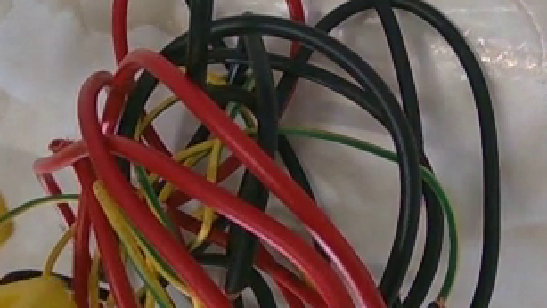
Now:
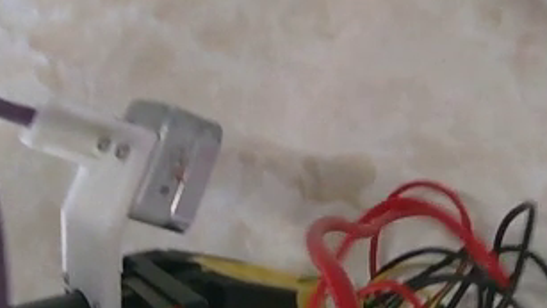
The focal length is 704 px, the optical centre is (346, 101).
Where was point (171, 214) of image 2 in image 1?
moved
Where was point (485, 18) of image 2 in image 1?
out of view
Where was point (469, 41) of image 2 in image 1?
out of view
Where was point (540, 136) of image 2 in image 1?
out of view
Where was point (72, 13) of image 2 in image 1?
out of view
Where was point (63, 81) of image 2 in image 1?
out of view
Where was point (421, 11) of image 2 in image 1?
out of view
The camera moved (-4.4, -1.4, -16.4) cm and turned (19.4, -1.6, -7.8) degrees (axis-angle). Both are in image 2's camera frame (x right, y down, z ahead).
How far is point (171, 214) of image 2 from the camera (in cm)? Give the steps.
In image 1: it moved, so can't triangulate
Depth ≈ 24.2 cm
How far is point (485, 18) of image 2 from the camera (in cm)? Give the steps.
In image 1: out of view, so can't triangulate
Depth ≈ 33.8 cm
